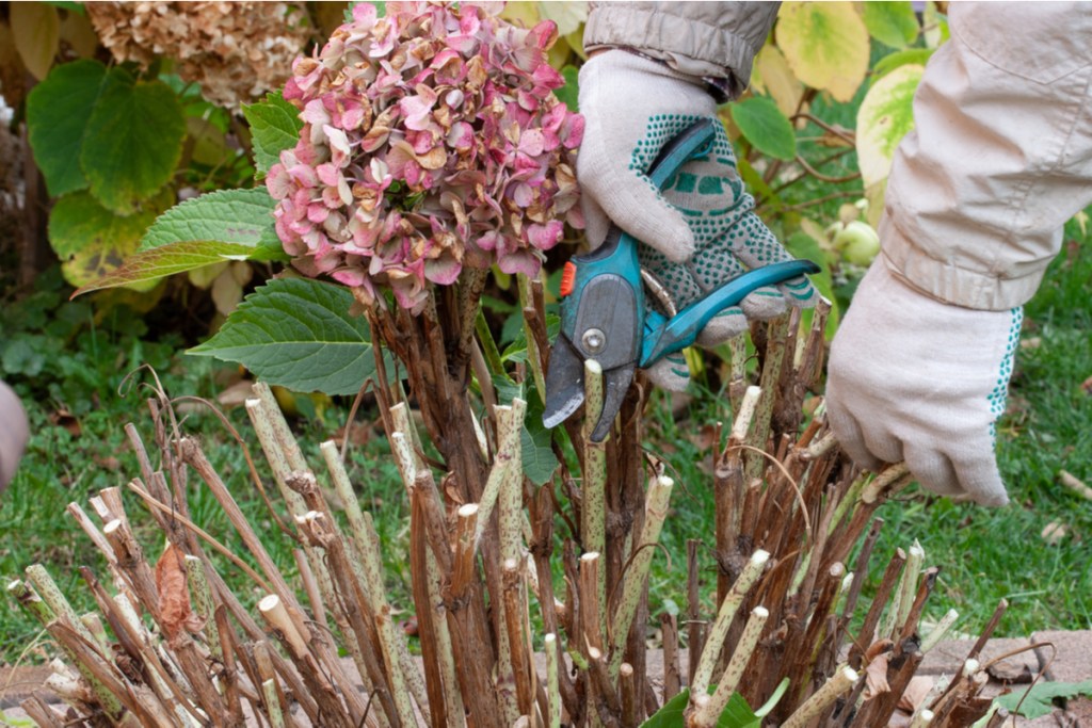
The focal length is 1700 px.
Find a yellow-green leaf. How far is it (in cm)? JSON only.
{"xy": [169, 262], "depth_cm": 95.6}
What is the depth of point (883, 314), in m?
1.006
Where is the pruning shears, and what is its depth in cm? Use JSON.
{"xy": [624, 307], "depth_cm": 101.0}
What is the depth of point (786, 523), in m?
1.055
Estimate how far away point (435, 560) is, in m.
0.964
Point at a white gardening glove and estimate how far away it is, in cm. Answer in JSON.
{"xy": [685, 204], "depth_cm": 106.8}
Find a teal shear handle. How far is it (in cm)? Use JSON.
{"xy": [708, 308], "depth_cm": 103.5}
